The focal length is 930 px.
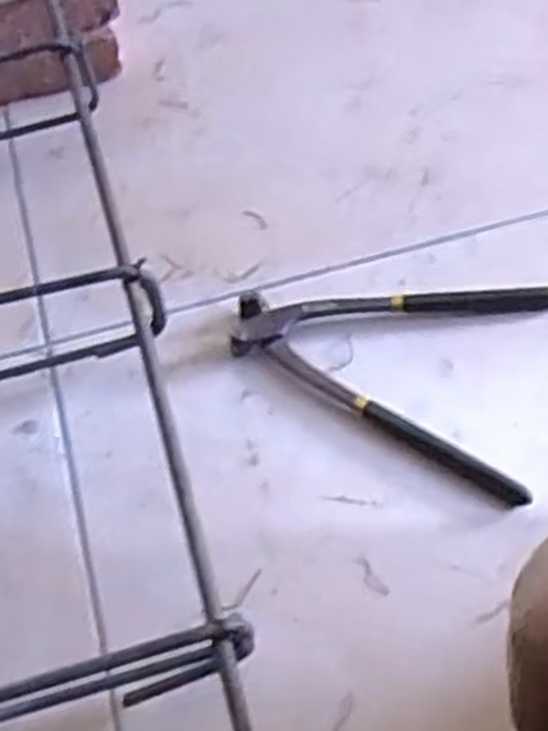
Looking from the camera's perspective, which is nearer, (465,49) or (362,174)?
(362,174)

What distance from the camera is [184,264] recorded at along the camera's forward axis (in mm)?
650

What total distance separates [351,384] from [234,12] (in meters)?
0.40

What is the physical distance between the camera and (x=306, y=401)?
58.1cm

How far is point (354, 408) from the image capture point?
22.59 inches

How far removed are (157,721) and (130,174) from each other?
0.39 m

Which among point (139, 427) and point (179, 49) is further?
point (179, 49)

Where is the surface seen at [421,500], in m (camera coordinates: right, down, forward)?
(0.086, 0.078, 0.545)

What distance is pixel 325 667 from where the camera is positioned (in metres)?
0.49

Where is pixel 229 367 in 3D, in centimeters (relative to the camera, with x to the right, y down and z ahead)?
(-2.8, 0.1, 59.4)

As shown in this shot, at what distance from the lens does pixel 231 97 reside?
74.2 cm

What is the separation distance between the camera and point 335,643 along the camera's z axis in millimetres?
500

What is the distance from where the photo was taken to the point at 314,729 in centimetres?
47.8

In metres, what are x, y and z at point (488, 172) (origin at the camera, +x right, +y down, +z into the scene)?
(0.159, -0.143, 0.684)

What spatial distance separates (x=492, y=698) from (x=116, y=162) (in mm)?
453

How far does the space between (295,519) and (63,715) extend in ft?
0.53

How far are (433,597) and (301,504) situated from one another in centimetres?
9.2

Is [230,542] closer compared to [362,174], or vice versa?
[230,542]

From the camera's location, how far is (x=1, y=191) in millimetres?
686

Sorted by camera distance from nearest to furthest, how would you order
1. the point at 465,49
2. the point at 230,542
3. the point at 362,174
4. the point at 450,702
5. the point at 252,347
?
the point at 450,702, the point at 230,542, the point at 252,347, the point at 362,174, the point at 465,49

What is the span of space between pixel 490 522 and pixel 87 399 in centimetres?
26.0

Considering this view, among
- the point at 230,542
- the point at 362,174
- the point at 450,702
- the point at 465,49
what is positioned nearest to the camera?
the point at 450,702

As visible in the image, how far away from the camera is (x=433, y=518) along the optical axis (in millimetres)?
539
